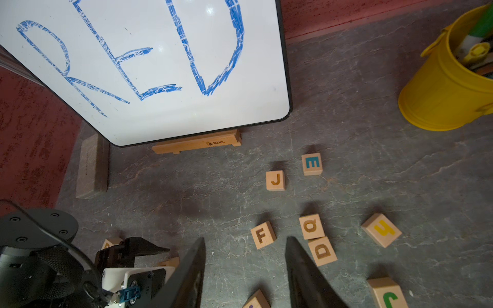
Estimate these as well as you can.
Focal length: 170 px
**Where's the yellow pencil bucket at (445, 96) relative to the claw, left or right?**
right

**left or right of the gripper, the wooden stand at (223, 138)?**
left

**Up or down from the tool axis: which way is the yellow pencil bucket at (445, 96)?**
up

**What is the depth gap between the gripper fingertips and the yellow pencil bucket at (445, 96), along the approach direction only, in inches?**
approximately 6.0 in

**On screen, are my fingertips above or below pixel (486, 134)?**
below

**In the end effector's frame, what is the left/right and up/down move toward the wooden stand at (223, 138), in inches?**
left: 1.6 in, down: 1.4 in

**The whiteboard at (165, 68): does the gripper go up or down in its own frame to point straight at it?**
up

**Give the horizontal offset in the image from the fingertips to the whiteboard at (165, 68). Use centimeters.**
left: 12.0 cm

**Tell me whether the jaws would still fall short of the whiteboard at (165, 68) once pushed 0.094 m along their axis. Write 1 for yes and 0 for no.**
1

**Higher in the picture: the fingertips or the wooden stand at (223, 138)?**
the wooden stand at (223, 138)

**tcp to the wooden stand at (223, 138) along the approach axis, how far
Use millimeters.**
approximately 230 mm

